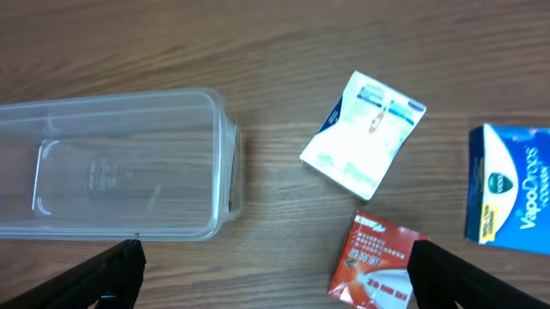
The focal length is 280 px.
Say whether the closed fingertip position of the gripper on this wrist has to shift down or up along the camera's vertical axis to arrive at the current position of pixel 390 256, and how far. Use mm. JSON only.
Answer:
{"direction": "down", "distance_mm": 63}

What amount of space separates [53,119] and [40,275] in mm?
210

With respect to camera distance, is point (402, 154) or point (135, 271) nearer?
point (135, 271)

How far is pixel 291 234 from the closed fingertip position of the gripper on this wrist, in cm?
22.7

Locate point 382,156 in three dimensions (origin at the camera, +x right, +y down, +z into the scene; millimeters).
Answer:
(107, 3, 269)

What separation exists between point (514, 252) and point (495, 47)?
0.710ft

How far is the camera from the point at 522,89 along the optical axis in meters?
0.291

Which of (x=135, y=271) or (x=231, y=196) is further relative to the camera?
(x=231, y=196)

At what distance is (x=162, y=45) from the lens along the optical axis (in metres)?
0.387

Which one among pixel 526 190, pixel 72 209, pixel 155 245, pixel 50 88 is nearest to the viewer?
pixel 526 190

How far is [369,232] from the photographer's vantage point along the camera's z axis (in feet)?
0.884

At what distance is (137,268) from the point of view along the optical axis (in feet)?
0.307

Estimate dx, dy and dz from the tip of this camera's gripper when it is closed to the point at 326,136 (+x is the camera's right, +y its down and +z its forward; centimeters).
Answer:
(5.6, -5.3, 19.1)

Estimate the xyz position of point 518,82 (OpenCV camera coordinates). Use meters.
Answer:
(0.261, -0.075, 0.293)

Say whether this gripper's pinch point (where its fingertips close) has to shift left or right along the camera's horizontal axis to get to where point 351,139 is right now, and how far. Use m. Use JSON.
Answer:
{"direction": "right", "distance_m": 0.079}

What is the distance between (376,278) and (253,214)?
5.70 inches

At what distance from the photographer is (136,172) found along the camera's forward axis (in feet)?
1.188

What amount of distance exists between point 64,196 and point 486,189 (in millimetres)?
498

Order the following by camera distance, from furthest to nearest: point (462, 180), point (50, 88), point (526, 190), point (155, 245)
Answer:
point (50, 88), point (155, 245), point (462, 180), point (526, 190)

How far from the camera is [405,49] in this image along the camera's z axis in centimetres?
32.2

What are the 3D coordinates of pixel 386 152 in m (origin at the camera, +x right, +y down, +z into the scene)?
(0.110, -0.001, 0.269)

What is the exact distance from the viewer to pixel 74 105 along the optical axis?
0.923 feet

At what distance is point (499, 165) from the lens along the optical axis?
0.257 m

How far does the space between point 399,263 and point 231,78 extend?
28.1 centimetres

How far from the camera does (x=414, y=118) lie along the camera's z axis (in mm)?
269

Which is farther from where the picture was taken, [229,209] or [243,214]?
[243,214]

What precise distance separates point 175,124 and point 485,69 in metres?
0.365
